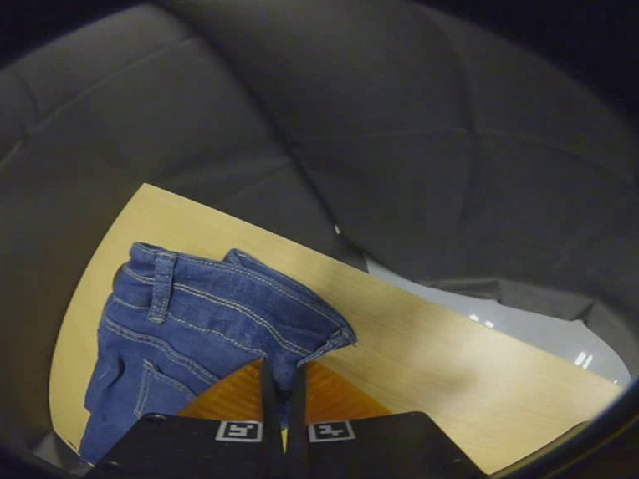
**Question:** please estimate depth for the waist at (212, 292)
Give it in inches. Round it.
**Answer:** 6

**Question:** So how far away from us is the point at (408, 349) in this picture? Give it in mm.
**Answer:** 129

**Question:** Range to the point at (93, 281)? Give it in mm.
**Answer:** 270

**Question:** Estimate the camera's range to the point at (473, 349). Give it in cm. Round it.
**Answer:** 12

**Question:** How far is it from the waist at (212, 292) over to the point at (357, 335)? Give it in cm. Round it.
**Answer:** 9

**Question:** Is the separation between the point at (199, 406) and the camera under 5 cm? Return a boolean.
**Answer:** false

